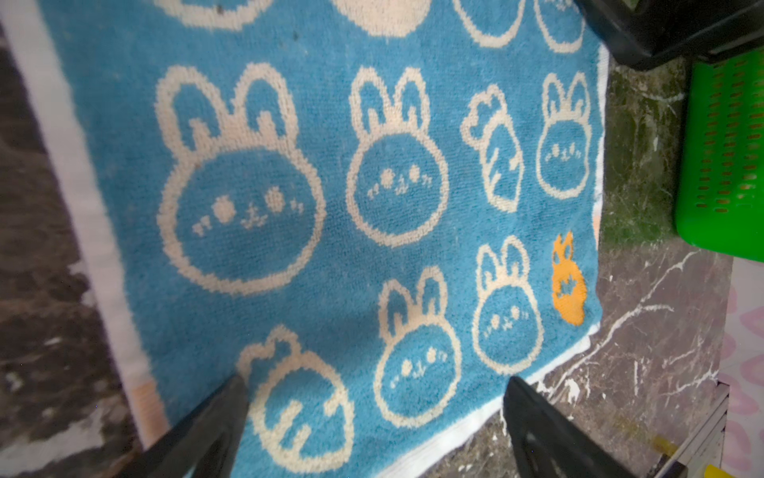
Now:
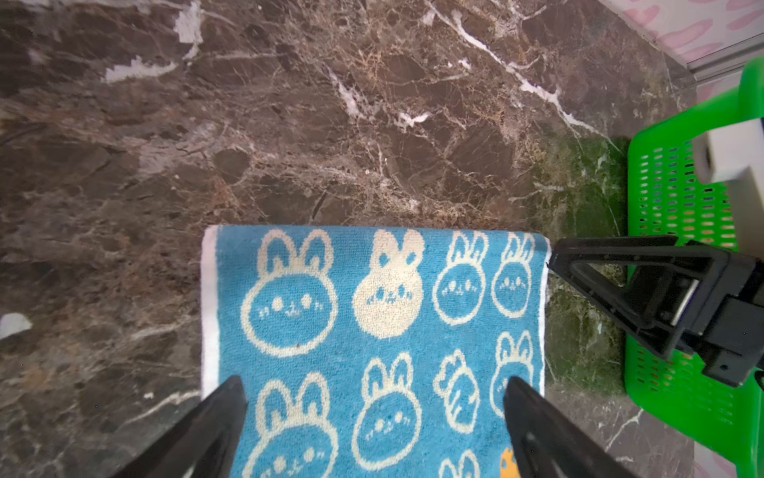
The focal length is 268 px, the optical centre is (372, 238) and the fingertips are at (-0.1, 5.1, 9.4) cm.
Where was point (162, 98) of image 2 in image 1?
out of view
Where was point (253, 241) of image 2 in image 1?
out of view
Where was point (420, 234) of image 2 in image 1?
out of view
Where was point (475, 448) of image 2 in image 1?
[520, 233]
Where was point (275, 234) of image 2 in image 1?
out of view
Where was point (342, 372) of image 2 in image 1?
[312, 71]
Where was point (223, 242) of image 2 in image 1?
out of view
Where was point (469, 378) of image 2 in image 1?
[509, 133]
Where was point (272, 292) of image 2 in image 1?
out of view
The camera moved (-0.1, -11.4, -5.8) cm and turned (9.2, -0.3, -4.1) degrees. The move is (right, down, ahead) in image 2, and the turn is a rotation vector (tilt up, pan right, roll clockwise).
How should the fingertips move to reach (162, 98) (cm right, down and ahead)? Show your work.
Match in image 1: out of view, so can't triangulate
Depth by eye: about 12.7 cm
Right of the camera: about -9.9 cm
Down from the camera: about -6.2 cm
From the fingertips = (right, down, depth) - fingertips = (-9.9, -6.2, 12.7) - (-0.1, 5.1, 9.4) = (-9.8, -11.3, 3.3) cm
Between the fingers? no
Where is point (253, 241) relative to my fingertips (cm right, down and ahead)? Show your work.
Match in image 1: out of view, so can't triangulate
Depth by eye: about 13.8 cm
Right of the camera = (x - centre x) * depth / focal length = (253 - 372) * 13.8 / 268 = -6.1 cm
Down from the camera = (y - centre y) * depth / focal length = (241 - 238) * 13.8 / 268 = 0.2 cm
From the fingertips = (right, down, depth) - fingertips = (-6.1, 0.2, 13.8) - (-0.1, 5.1, 9.4) = (-6.0, -4.9, 4.4) cm
Between the fingers? no
